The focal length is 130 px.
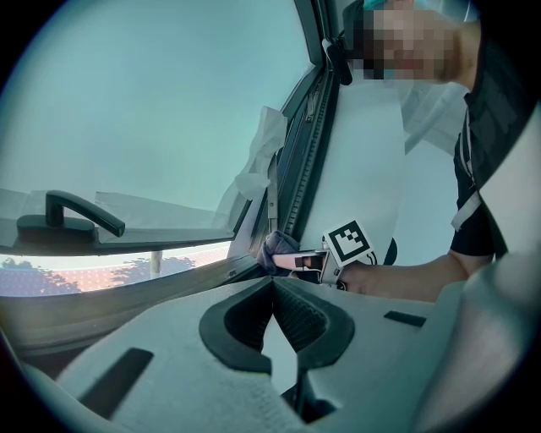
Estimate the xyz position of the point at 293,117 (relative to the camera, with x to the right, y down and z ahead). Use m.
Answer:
(0.076, -0.312, 0.353)

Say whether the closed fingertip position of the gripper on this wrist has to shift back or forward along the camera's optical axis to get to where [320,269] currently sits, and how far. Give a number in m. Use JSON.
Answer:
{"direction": "forward", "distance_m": 0.102}

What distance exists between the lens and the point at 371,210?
11.83 inches

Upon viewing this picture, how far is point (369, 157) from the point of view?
0.309 meters

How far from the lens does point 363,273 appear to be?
0.176 metres

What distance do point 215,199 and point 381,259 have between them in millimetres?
480

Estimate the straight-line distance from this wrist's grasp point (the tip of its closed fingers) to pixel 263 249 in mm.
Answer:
176

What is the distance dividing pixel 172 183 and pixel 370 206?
0.475m

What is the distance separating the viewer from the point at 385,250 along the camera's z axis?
0.901 feet

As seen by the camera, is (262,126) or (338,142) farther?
(338,142)

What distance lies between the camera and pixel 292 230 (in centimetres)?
33.6

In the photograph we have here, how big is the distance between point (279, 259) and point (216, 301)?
203 millimetres

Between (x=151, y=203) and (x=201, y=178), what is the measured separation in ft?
0.370

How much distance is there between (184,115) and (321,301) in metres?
0.297

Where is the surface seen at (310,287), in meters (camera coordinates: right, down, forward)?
(0.030, 0.054, 0.085)

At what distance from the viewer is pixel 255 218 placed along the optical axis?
41.8cm

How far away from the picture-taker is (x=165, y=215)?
0.213 metres

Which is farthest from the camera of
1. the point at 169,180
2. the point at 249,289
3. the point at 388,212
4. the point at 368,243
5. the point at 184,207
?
the point at 388,212

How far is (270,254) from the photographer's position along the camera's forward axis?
0.277 m

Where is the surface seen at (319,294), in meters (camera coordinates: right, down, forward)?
(0.033, 0.053, 0.073)

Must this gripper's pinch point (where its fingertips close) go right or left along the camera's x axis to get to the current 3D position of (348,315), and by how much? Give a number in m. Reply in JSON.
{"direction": "right", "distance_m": 0.033}

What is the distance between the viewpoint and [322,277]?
0.190 metres

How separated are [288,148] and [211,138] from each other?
0.747 feet

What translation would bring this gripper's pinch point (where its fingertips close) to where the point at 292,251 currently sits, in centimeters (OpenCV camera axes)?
(4.1, 2.7, 15.7)

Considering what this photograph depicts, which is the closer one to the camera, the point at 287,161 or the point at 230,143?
the point at 230,143

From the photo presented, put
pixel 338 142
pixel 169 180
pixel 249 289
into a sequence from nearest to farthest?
pixel 249 289, pixel 169 180, pixel 338 142

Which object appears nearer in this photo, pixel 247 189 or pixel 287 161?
pixel 247 189
